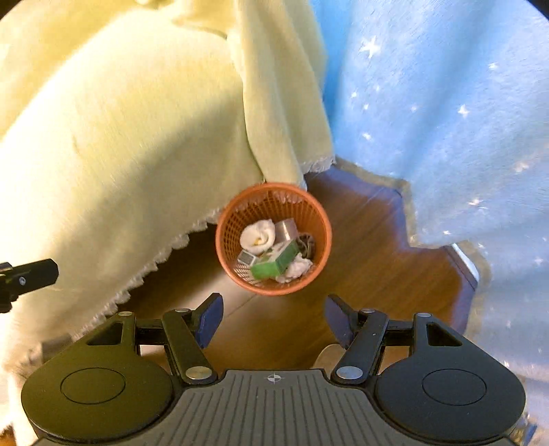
What's the additional depth of the spot at 351,59 compared with the spot at 397,375? Measure in cm. Digits only. Answer: 22.8
What's the depth of the spot at 166,166 in this frame? Measure in cm. Digits only. Answer: 30.7
From the camera, how far is the spot at 209,93? Measure in cm. Digits only. Answer: 29.4
Order the spot at 462,125 and the spot at 278,271 by distance to the camera: which is closest? Answer: spot at 462,125
Check: the spot at 161,102 nearer than 20 cm to camera? Write 1 for yes and 0 for no. Answer: 0
how far the spot at 166,166 from the spot at 397,375
Measure in cm. Digits only. Answer: 33.6
